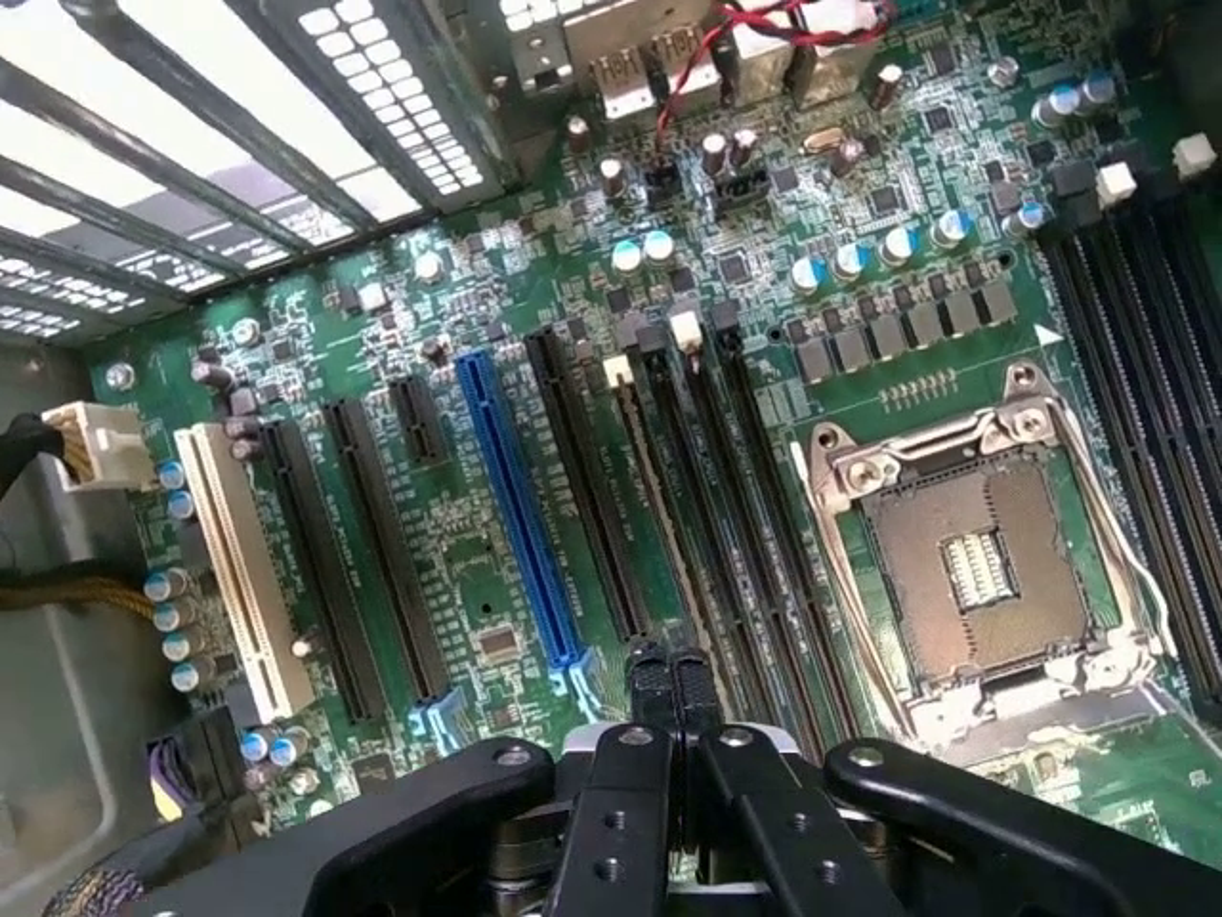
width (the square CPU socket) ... 5 cm.
